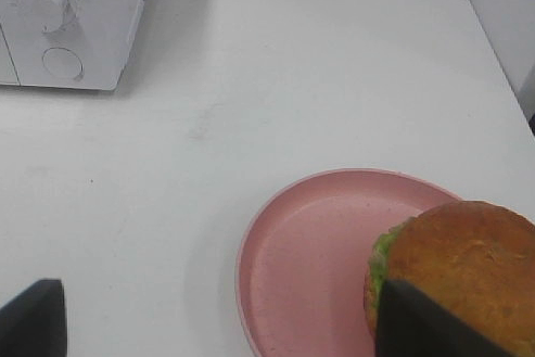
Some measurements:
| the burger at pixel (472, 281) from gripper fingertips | 0.20 m |
